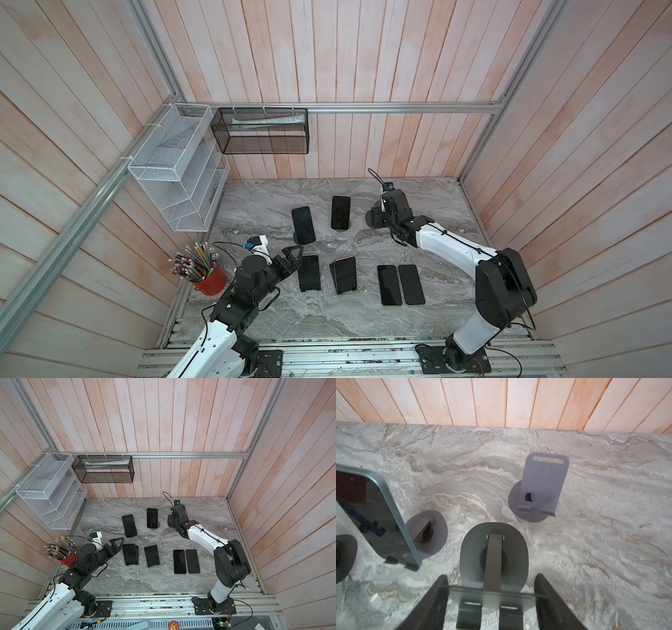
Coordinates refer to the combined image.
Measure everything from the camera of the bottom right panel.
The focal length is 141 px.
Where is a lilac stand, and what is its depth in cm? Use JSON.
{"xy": [544, 480], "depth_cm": 20.4}
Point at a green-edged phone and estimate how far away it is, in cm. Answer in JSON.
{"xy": [370, 512], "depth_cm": 14.9}
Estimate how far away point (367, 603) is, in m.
0.221
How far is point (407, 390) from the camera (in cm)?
33.2
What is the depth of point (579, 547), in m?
0.238
